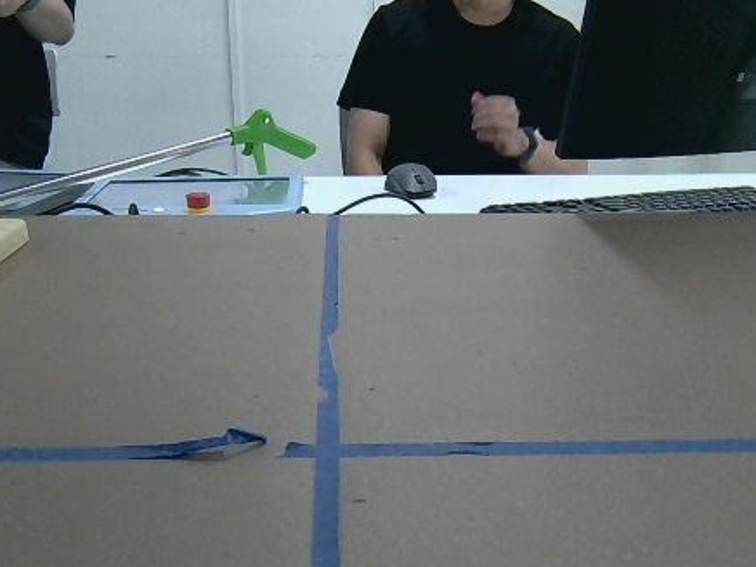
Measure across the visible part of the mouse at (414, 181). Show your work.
Physical size ≈ 7.7 cm
Opposite edges: (385, 181), (436, 181)
Apparent size = 436 − 385 = 51 px
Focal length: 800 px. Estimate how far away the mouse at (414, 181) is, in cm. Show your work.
Distance = focal length × physical size / apparent size = 800 × 7.7 / 51 = 120.8 cm
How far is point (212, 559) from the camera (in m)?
0.268
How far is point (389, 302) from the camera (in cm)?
49.4
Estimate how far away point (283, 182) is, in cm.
113.9
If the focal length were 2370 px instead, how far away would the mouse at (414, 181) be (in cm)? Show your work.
Distance = focal length × physical size / apparent size = 2370 × 7.7 / 51 = 357.8 cm
